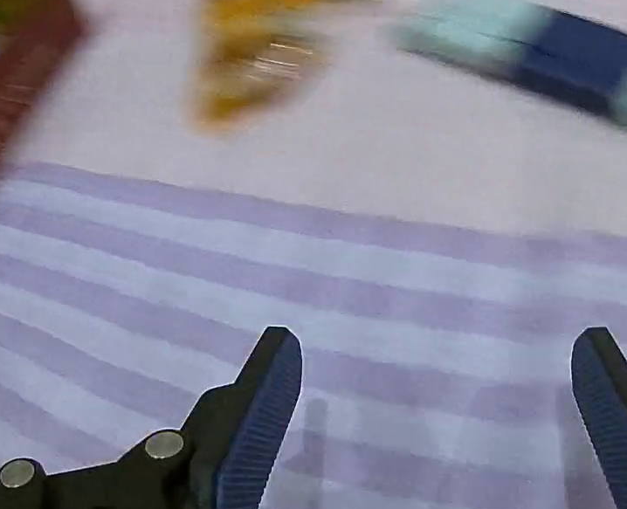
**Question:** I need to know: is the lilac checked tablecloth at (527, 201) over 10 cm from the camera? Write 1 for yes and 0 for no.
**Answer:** 1

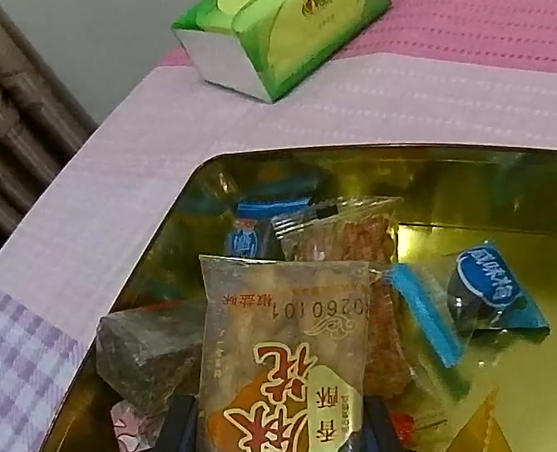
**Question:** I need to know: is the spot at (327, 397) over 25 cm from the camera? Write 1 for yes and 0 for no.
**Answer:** 0

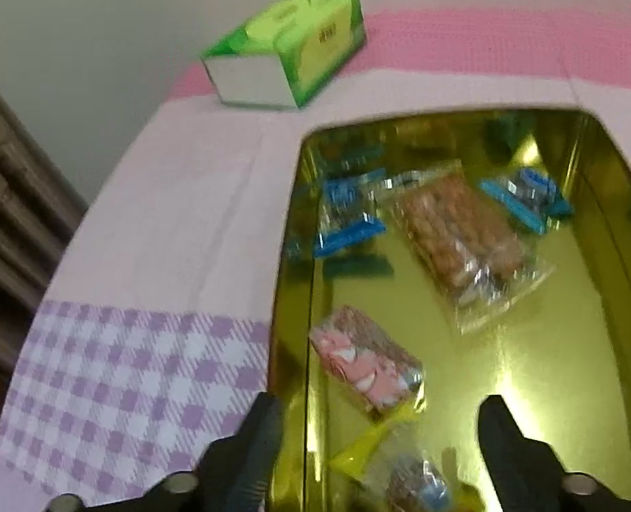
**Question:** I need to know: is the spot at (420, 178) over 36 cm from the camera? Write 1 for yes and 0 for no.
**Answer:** 0

